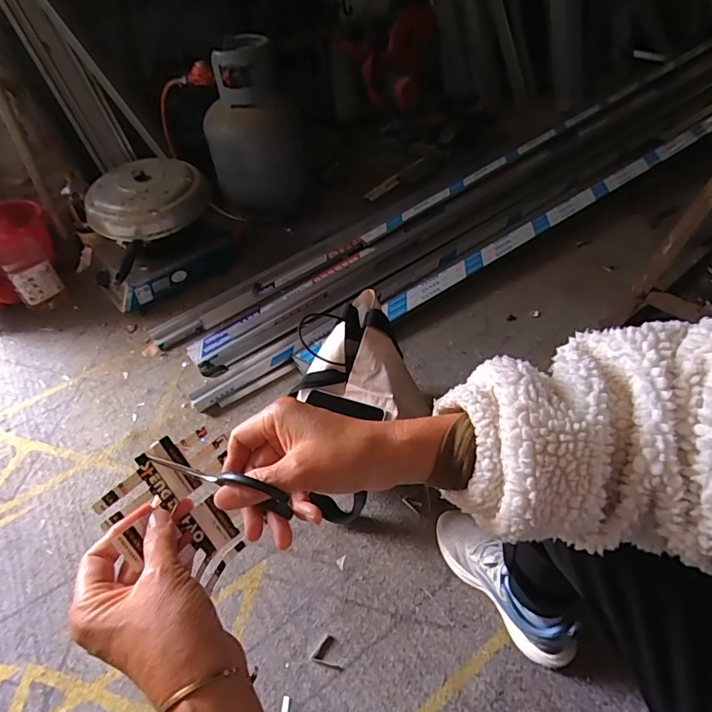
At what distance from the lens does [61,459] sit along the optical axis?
1.007 m

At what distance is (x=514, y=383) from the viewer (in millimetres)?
310

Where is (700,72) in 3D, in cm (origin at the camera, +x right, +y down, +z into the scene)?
(125.2, -103.1, 170.4)

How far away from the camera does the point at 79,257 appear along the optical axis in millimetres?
1490

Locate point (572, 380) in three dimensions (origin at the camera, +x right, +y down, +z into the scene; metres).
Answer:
(0.148, 0.017, 0.320)

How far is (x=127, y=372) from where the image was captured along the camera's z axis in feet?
3.867

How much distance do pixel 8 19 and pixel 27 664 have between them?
5.395ft

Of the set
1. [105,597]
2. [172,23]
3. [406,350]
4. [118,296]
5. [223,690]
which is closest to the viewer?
[223,690]

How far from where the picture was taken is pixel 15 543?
0.877 metres

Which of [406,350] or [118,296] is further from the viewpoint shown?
[118,296]

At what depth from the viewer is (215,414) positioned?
1.068 meters

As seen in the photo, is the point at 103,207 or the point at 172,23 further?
the point at 172,23

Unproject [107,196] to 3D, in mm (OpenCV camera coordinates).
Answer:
(-657, -422, 1239)

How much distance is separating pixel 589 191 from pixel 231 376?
1.202m

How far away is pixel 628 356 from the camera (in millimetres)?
315

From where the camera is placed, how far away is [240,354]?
1.188 m

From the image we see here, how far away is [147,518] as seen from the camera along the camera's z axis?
0.337m

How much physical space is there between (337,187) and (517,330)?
3.424ft

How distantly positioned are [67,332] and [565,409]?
1.372 meters

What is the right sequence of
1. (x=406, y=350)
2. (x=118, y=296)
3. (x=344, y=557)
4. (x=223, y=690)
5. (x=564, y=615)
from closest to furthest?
(x=223, y=690), (x=564, y=615), (x=344, y=557), (x=406, y=350), (x=118, y=296)

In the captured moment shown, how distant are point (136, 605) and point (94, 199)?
1254mm

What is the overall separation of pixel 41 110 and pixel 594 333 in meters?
1.745

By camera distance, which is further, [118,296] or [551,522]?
[118,296]
